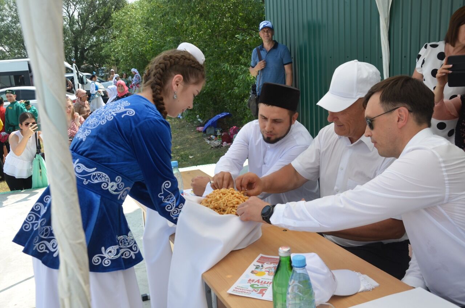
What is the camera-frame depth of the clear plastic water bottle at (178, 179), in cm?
309.6
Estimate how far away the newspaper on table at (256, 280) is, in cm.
169.0
